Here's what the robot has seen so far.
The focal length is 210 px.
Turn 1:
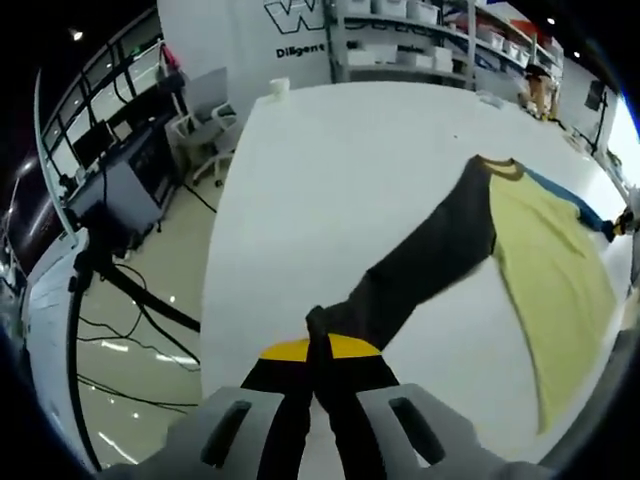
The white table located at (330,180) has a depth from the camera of 12.0 inches.
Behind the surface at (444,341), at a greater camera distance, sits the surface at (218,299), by 2.1 inches.
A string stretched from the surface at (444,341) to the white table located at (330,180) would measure 10.0 inches.
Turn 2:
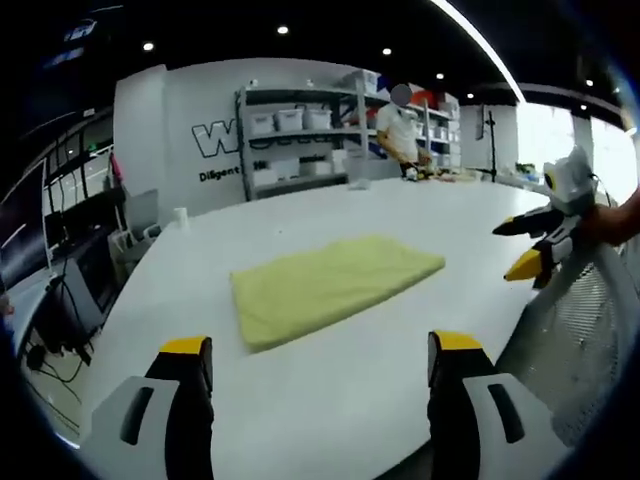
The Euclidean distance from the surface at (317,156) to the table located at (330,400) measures 122.5 inches.
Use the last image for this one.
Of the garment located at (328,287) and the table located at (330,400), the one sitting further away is the garment.
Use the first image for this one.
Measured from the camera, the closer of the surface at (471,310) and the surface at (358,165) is the surface at (471,310).
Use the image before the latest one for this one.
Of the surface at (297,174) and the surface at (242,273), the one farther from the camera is the surface at (297,174).
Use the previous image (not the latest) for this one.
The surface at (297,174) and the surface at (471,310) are 11.8 inches apart.
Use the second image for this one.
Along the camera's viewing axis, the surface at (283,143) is 104.6 inches out.
